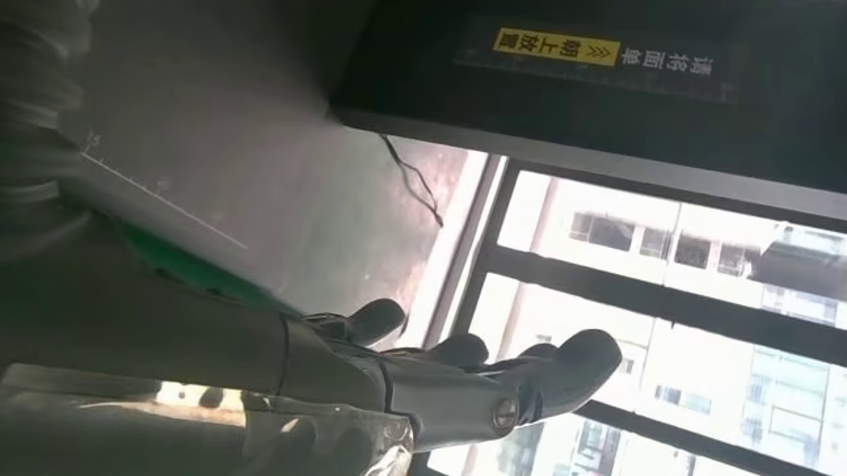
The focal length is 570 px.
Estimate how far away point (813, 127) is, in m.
0.333
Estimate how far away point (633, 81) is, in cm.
37.7
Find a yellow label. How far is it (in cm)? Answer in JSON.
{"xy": [556, 46], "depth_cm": 40.3}
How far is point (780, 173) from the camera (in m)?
0.330
